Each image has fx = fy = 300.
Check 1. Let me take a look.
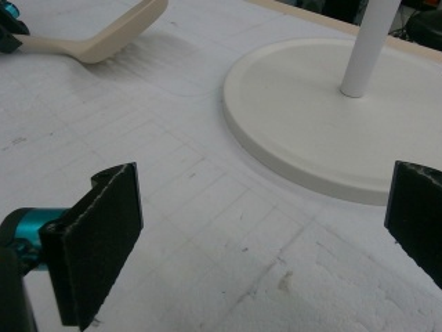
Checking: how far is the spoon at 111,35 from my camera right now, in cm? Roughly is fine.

27 centimeters

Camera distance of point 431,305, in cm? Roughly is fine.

13 centimeters

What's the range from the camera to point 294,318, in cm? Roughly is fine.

13 centimeters

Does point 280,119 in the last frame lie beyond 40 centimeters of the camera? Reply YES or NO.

NO

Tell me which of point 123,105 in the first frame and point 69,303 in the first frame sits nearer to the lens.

point 69,303 in the first frame

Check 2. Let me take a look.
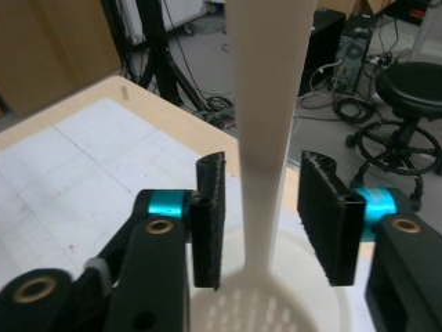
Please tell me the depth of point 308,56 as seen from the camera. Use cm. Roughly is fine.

154 centimeters

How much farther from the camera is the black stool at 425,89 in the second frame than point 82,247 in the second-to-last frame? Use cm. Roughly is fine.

89 centimeters

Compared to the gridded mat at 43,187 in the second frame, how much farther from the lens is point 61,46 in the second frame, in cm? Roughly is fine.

122 centimeters

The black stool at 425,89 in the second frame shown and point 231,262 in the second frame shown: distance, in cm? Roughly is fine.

95 centimeters

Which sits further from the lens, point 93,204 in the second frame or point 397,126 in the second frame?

point 397,126 in the second frame

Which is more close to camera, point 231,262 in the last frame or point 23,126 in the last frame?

point 231,262 in the last frame

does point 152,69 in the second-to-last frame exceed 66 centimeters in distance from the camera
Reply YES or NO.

NO

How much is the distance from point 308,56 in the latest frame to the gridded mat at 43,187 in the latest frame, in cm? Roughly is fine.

141 centimeters

